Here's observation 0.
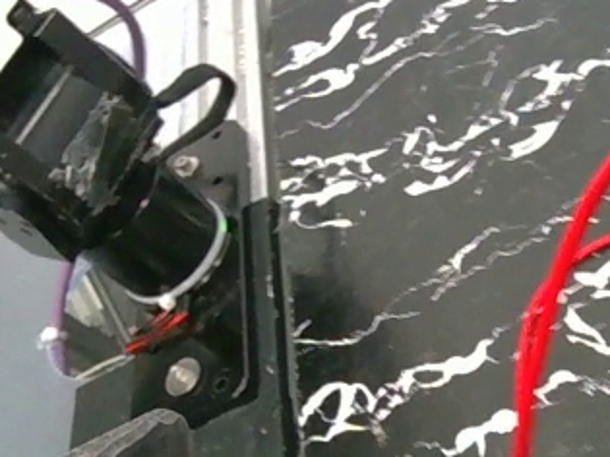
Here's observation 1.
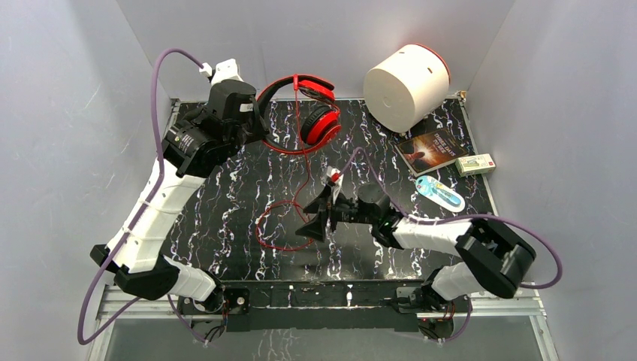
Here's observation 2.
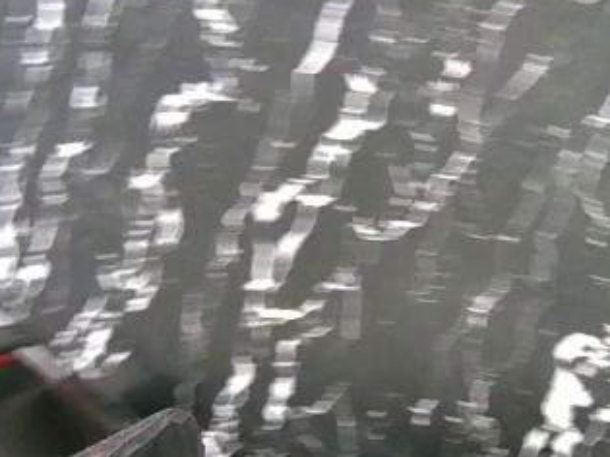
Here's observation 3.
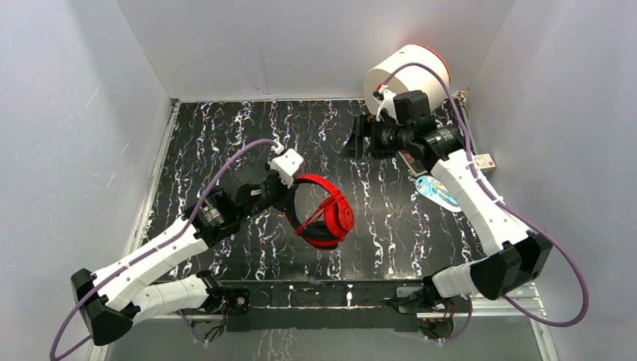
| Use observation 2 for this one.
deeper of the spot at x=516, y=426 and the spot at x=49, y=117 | The spot at x=49, y=117 |
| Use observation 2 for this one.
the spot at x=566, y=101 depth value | 41 cm |
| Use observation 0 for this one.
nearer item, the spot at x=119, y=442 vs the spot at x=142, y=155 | The spot at x=119, y=442 |
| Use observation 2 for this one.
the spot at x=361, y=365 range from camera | 48 cm |
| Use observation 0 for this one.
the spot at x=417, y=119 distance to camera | 44 cm |
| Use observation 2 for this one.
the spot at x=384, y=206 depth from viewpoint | 48 cm |
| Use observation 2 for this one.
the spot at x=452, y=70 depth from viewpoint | 45 cm |
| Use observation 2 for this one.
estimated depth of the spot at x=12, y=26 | 71 cm |
